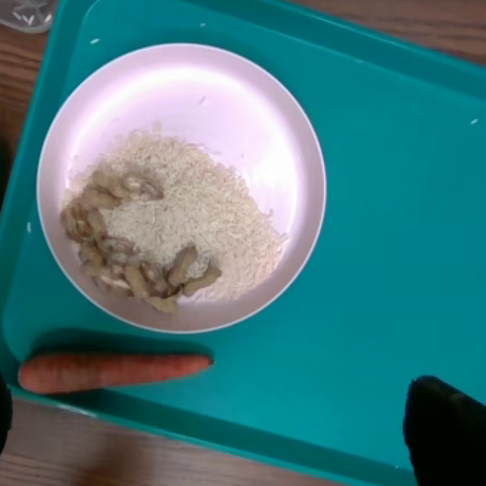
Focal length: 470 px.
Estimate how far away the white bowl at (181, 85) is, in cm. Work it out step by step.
Physical size ≈ 18.6 cm
Edges: (37, 188), (324, 188)
Size in the image = 324 - 37 = 287 px
Distance = focal length · physical size / size in the image = 470 · 18.6 / 287 = 30.5 cm
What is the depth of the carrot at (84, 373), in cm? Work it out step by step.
Physical size ≈ 11.5 cm
Edges: (19, 373), (195, 373)
Size in the image = 195 - 19 = 176 px
Distance = focal length · physical size / size in the image = 470 · 11.5 / 176 = 30.7 cm
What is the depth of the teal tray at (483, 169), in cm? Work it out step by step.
Physical size ≈ 30.1 cm
Edges: (247, 455), (366, 30)
Size in the image = √((366 - 247)² + (455 - 30)²) = 441 px
Distance = focal length · physical size / size in the image = 470 · 30.1 / 441 = 32.1 cm
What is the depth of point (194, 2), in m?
0.306
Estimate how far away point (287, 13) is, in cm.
30.1
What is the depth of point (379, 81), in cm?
31.8
